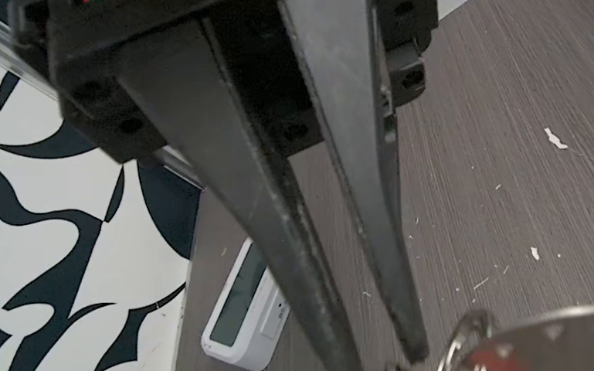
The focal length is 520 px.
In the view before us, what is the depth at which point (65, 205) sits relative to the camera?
2.598 feet

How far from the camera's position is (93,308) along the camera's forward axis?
0.756 m

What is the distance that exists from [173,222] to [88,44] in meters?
0.806

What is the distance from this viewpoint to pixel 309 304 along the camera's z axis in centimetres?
10.4

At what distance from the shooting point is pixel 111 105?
13.3 cm

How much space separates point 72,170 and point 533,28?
0.658 meters

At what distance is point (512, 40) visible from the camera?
1.867 feet

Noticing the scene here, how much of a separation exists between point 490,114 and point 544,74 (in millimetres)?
71

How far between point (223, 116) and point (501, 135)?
47.3 centimetres

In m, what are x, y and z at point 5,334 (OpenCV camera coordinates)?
(-0.304, 0.145, 0.675)

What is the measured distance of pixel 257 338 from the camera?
1.991 ft

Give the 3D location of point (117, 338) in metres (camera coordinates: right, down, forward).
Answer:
(-0.217, 0.177, 0.759)

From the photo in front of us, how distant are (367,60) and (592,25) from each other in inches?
19.93

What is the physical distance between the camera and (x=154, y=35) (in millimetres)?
116

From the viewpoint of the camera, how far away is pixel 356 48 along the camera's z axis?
109 millimetres

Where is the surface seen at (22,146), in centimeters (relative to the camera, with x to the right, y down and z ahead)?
(-35.0, -5.6, 78.5)

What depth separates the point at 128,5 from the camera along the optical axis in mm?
121
